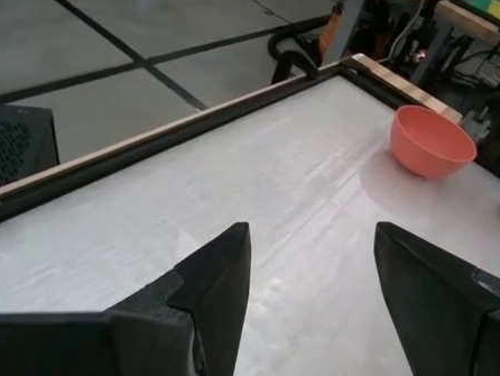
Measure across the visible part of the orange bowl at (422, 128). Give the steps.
Real span ~ 13.1 cm
Opposite edges: (393, 124), (464, 164)
Span in the image = sqrt((464 - 393)**2 + (164 - 124)**2) = 81 px
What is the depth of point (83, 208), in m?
0.40
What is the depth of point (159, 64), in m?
2.28
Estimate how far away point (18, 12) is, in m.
2.23
